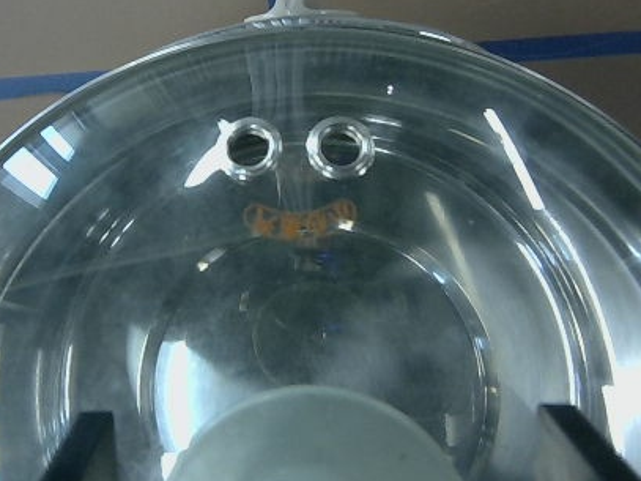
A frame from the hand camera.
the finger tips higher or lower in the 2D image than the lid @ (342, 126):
Lower.
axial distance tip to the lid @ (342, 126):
4.1 cm.
